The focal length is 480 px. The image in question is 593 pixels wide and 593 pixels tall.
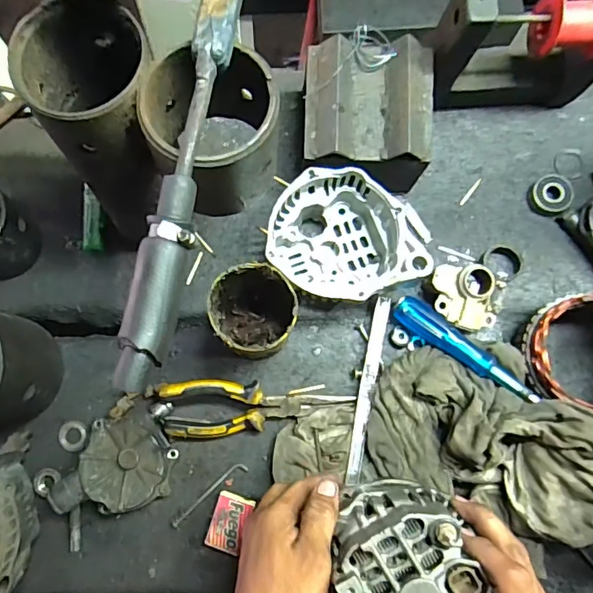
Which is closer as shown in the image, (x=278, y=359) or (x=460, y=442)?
(x=460, y=442)

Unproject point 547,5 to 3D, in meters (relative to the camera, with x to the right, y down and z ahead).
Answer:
(0.216, -0.251, 0.473)

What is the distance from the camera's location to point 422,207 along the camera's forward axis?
0.55 m

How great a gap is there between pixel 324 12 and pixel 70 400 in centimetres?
67.4

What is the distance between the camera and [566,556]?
0.47 meters

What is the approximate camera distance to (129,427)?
441mm

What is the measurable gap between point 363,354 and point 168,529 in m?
0.27

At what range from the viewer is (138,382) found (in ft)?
0.85

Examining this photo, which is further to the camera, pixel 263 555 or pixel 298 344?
pixel 298 344

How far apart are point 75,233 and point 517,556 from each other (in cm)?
50.4

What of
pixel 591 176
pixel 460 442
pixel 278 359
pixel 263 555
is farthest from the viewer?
pixel 591 176

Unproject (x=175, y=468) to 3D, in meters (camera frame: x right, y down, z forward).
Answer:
(-0.128, 0.181, 0.479)

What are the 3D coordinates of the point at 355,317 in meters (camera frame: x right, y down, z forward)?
(0.060, 0.025, 0.519)

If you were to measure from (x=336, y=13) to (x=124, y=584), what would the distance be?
82.4 cm

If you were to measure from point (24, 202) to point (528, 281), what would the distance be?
55.6cm

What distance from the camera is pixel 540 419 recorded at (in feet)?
1.43

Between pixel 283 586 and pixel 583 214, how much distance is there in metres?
0.47

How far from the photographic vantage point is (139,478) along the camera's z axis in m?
0.42

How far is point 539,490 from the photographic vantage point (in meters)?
0.44

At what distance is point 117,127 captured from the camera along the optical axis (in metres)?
0.32

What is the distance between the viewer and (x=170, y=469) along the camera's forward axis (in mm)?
476

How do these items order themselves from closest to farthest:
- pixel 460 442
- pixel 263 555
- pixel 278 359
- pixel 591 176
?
1. pixel 263 555
2. pixel 460 442
3. pixel 278 359
4. pixel 591 176
